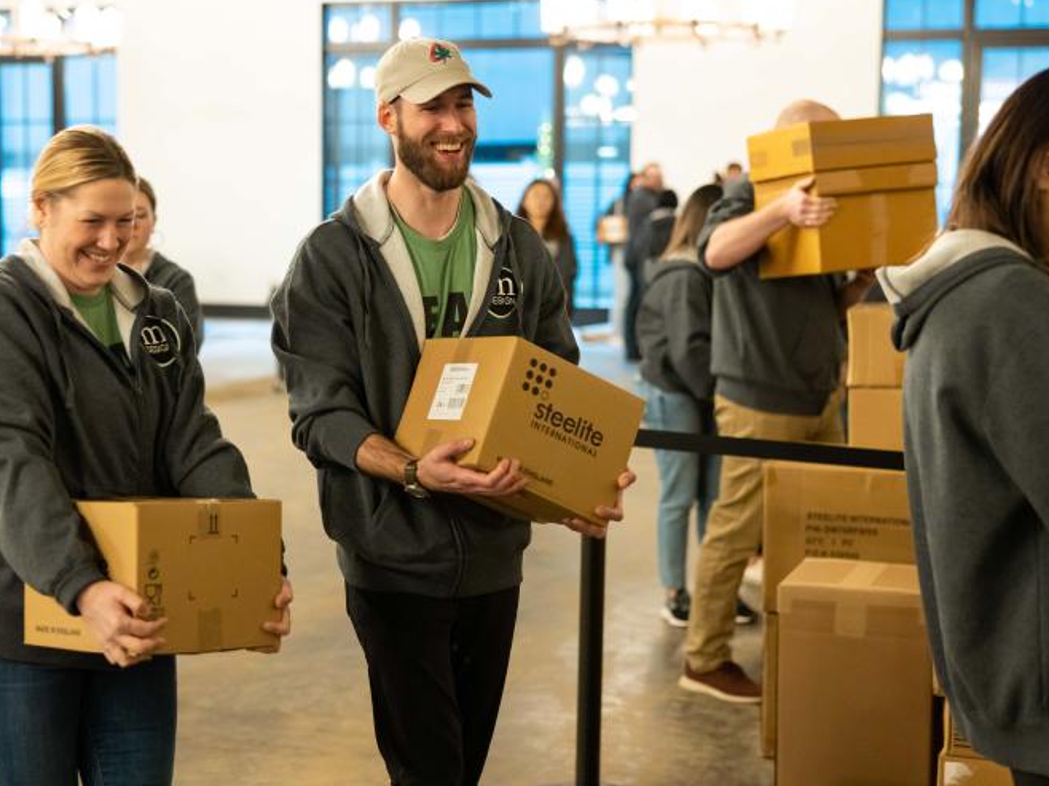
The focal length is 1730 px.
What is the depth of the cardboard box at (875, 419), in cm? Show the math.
Edges: (875, 388), (875, 449)
Actual size: about 13.3 cm
Size in the image = 449 - 388 = 61 px
Depth = focal length * actual size / size in the image = 1730 * 13.3 / 61 = 377.2 cm
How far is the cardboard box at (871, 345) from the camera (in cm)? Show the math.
Edges: (874, 303), (874, 387)
Actual size: about 18.3 cm
Size in the image = 387 - 303 = 84 px
Depth = focal length * actual size / size in the image = 1730 * 18.3 / 84 = 376.9 cm
